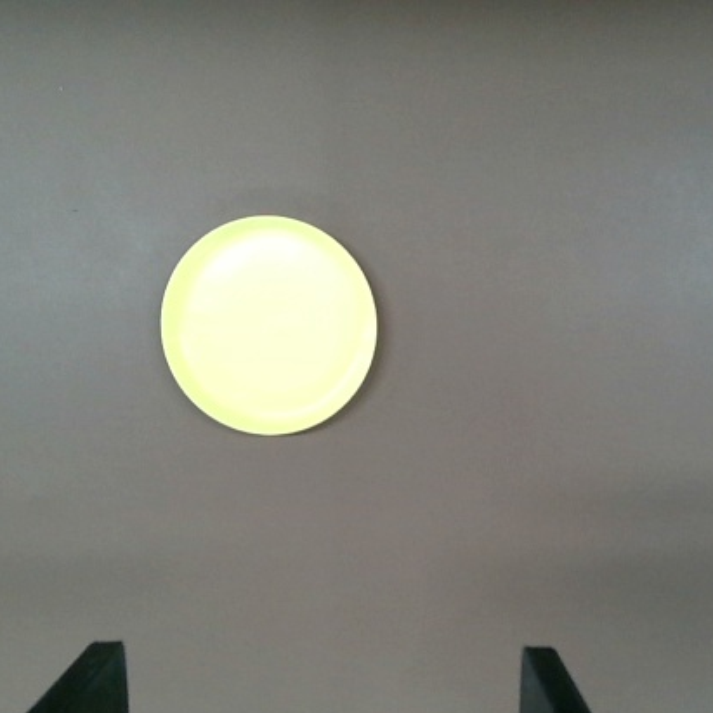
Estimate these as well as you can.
**Does the width of the yellow plate exceed 14 cm?**
Yes

**So how far away from us is the yellow plate in this picture? I need it in cm.**
Roughly 58.5 cm

